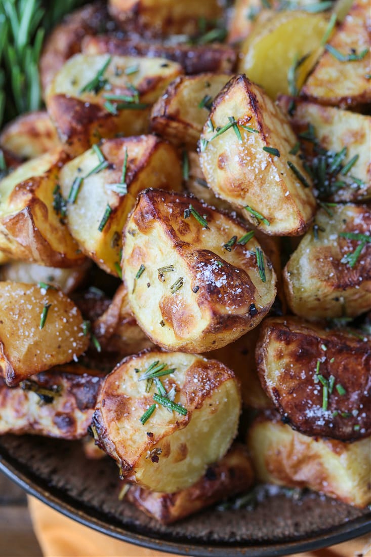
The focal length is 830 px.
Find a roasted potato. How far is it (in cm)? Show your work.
Location: (255, 160)
Endpoints: (222, 89), (291, 234)
Apparent size = √((291 - 222)² + (234 - 89)²) = 161 px
Actual size ≈ 4.4 cm
Depth = focal length · actual size / apparent size = 830 · 4.4 / 161 = 22.7 cm
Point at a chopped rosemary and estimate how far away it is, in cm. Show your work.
Location: (346, 56)
Endpoints: (327, 50), (364, 56)
Apparent size = √((364 - 327)² + (56 - 50)²) = 37 px
Actual size ≈ 1.1 cm
Depth = focal length · actual size / apparent size = 830 · 1.1 / 37 = 24.7 cm
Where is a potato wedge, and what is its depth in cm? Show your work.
Location: (193, 273)
Endpoints: (137, 202), (241, 334)
Apparent size = √((241 - 137)² + (334 - 202)²) = 168 px
Actual size ≈ 4.5 cm
Depth = focal length · actual size / apparent size = 830 · 4.5 / 168 = 22.2 cm
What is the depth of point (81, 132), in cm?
25.1
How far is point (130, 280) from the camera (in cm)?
23.2
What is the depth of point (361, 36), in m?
0.26
